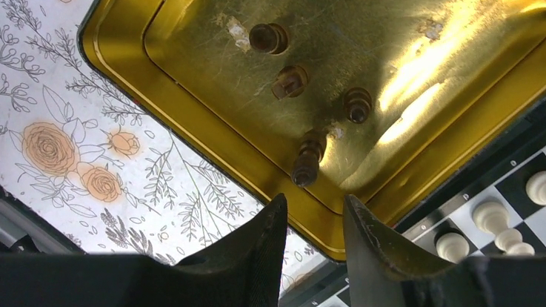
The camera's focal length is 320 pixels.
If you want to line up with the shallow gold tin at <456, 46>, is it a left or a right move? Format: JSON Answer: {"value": "right"}
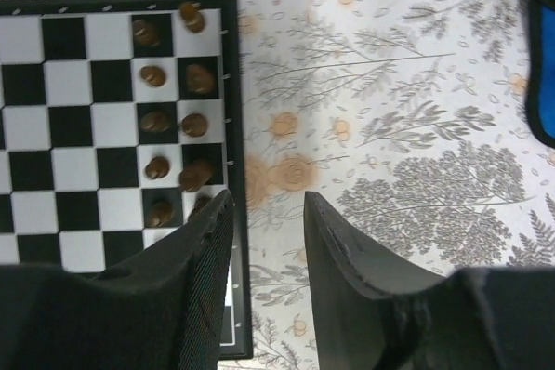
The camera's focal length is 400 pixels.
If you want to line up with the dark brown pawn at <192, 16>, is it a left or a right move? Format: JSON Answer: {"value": "left"}
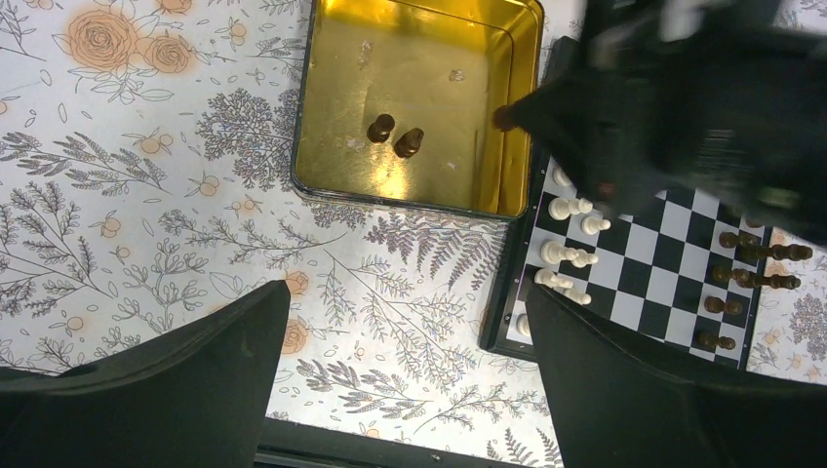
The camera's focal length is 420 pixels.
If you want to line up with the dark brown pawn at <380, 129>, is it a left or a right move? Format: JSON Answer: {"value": "left"}
